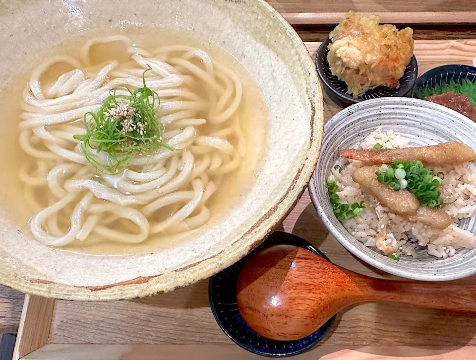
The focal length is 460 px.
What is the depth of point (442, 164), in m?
0.340
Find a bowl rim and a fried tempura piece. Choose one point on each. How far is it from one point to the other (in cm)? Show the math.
Bowl rim: at (348, 96), depth ≈ 41.0 cm
Fried tempura piece: at (369, 52), depth ≈ 40.8 cm
Difference in the image plane ≈ 4.2 cm
Depth difference = 41.0 - 40.8 = 0.2 cm
Total distance = √(difference in the image plane² + depth difference²) = √(4.2² + 0.2²) = 4.2 cm
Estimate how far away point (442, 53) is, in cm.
44.4
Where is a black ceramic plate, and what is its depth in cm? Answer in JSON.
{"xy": [234, 317], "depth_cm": 32.9}
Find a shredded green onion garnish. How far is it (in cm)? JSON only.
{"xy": [123, 129], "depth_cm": 30.9}
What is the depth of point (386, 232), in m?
0.336
